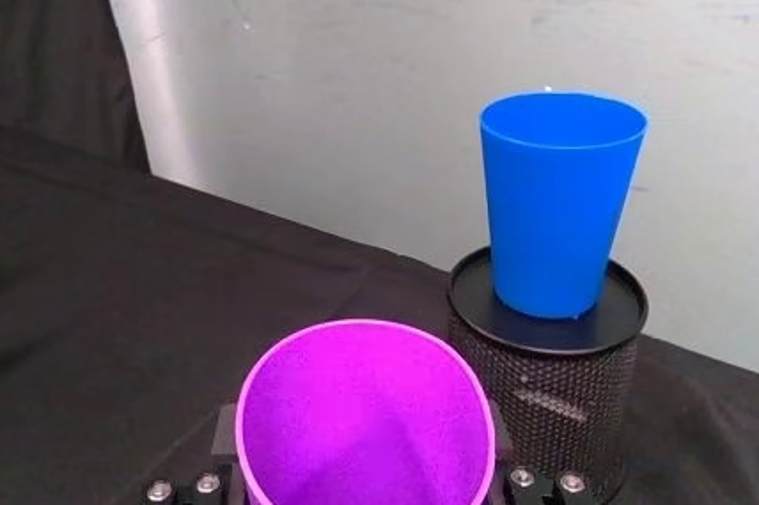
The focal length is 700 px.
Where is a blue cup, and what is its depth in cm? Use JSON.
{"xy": [561, 151], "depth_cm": 24.9}
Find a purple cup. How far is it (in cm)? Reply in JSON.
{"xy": [364, 419], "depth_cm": 16.5}
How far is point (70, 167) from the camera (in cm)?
70.6
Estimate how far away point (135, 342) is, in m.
0.45
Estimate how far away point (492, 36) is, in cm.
71.6
